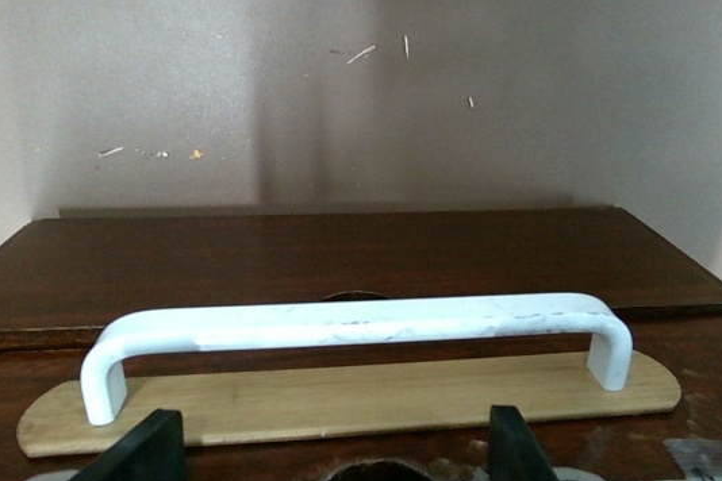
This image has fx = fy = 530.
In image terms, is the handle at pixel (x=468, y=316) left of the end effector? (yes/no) no
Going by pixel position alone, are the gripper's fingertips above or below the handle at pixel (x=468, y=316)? below
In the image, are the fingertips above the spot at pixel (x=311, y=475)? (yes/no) yes
